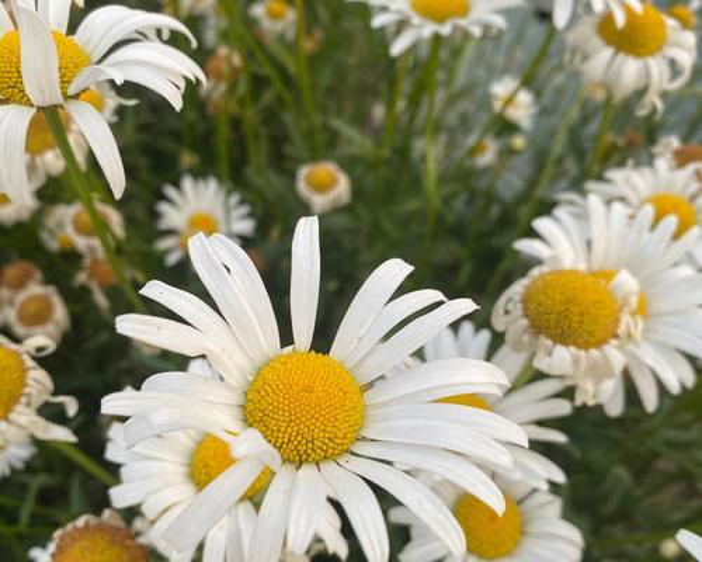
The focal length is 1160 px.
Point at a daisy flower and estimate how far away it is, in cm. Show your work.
Location: (511, 403)
Edges: (447, 328), (565, 481)
Span in pixels = √((565 - 447)² + (481 - 328)²) = 193 px
Physical span ≈ 4.5 cm
Distance = focal length × physical span / span in pixels = 1160 × 4.5 / 193 = 27.0 cm
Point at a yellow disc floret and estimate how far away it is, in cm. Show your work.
Location: (305, 406)
Edges: (253, 381), (357, 433)
Span in pixels = √((357 - 253)² + (433 - 381)²) = 116 px
Physical span ≈ 2.2 cm
Distance = focal length × physical span / span in pixels = 1160 × 2.2 / 116 = 22.0 cm
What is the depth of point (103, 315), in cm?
35.5
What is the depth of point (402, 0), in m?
0.324
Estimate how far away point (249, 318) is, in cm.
22.5
